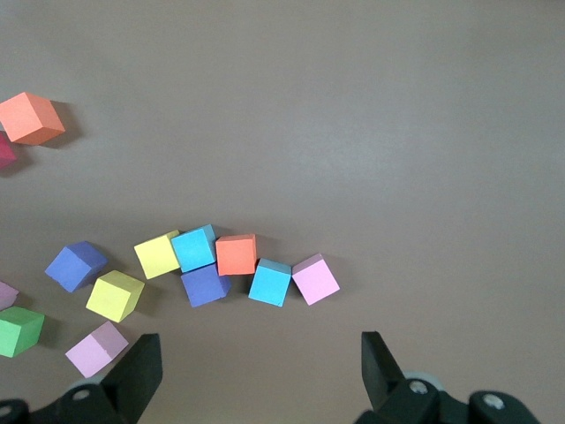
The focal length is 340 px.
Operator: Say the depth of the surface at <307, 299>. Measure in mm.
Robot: 573 mm or so.
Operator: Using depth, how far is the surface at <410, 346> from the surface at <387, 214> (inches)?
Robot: I get 10.1 in.
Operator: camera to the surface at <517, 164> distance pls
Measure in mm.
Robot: I'd estimate 606 mm.
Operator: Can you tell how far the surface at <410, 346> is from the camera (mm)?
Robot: Depth: 640 mm.
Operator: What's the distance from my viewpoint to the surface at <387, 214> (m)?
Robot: About 0.619 m.
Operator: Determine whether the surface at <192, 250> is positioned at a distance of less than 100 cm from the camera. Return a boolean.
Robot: True
